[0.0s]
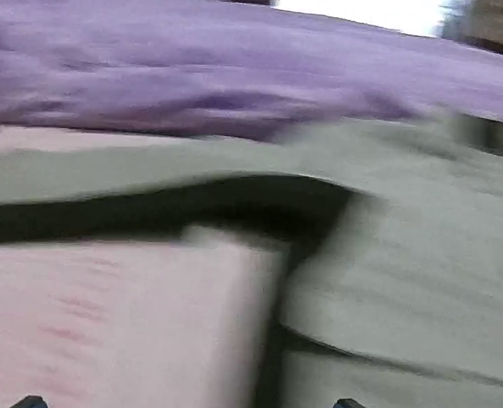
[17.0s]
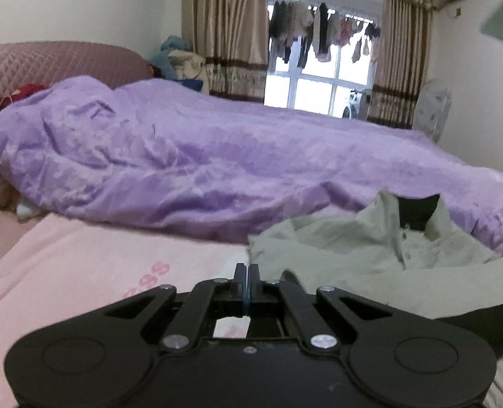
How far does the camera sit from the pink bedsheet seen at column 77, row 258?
Depth: 12.4 in.
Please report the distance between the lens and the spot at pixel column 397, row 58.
Roughly 71.9 in from the viewpoint.
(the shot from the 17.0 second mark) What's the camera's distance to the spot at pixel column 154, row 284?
Looks like 11.8 in.
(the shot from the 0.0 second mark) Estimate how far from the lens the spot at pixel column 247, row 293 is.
I'd say 17.3 in.
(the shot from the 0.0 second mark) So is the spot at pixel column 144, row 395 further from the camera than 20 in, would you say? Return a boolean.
false
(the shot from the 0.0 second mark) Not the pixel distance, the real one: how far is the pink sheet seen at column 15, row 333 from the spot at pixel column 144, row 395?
That's roughly 4.7 in.
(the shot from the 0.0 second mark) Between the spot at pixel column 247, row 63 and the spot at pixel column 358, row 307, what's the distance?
They're about 23.2 in apart.
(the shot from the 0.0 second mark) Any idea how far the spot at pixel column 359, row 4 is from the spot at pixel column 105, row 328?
Around 147.9 in, point to point.
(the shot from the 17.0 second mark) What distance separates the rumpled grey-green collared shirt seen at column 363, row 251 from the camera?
Depth: 13.9 in.
